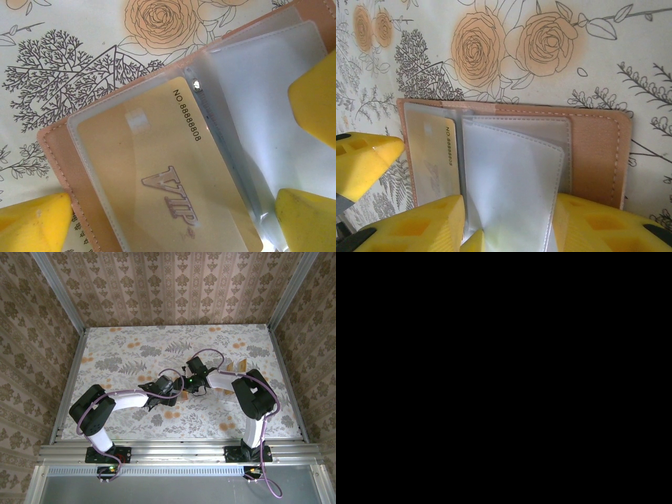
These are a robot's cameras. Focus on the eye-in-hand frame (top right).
> Need depth of the spot at pixel (653,157) from the camera.
71 millimeters
> What is the distance between the camera and the loose sleeve leaf at pixel (514,178)?
106 millimeters
> Camera-to-spot at pixel (510,9) range?
94 millimeters
> Using depth, how far is the loose sleeve leaf at pixel (514,178) from the spot at pixel (469,149)?
33 millimeters
> Depth reading at the spot at pixel (469,85)?
119 millimeters
